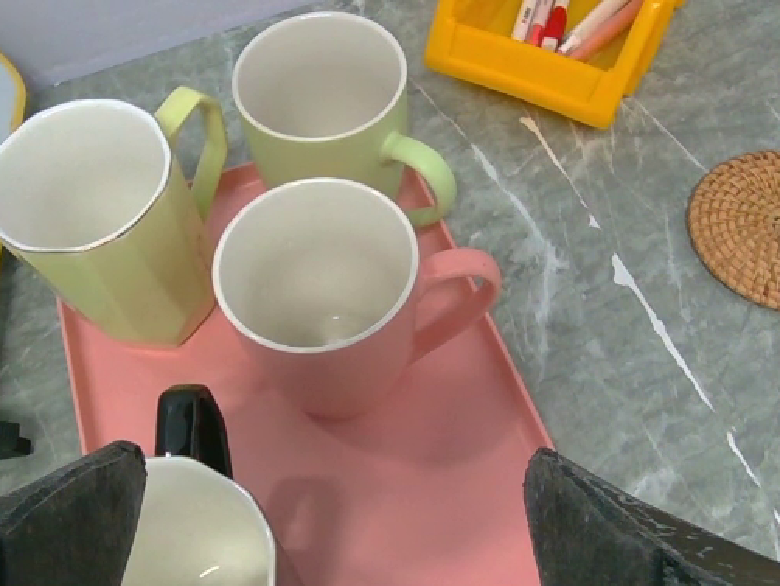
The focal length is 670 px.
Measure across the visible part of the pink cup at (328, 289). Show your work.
Real span ≈ 8.2 cm
Edge pixels: (251, 355), (409, 222)
Apparent span = √((409 − 251)² + (355 − 222)²) = 207 px
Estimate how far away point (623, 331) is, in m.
0.36
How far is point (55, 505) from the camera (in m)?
0.11
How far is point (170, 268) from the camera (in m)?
0.30
